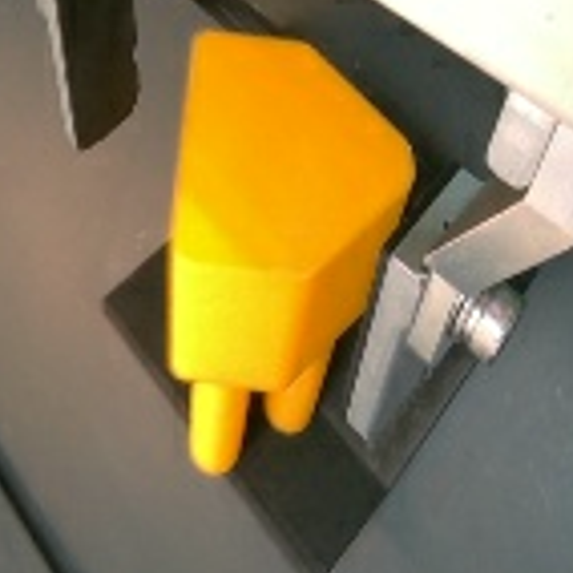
[INFO] est. distance the spot at (123, 219) to the spot at (191, 292) (cm): 15.5
[INFO] est. distance the spot at (369, 538) to the spot at (119, 381) (cm): 12.9
[INFO] the spot at (369, 538) depth (cm): 24.7
